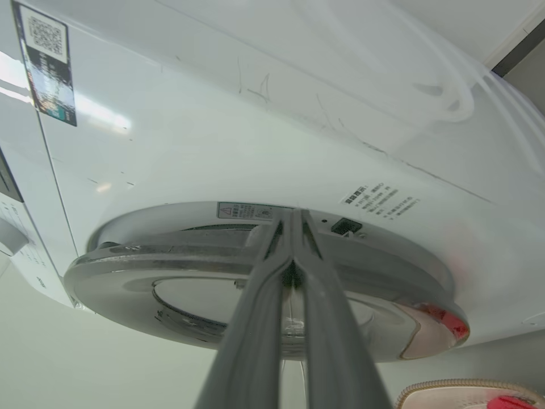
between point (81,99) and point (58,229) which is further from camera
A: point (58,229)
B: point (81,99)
A
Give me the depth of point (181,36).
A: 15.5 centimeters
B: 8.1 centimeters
A
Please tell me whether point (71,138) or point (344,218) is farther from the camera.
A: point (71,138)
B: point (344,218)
B
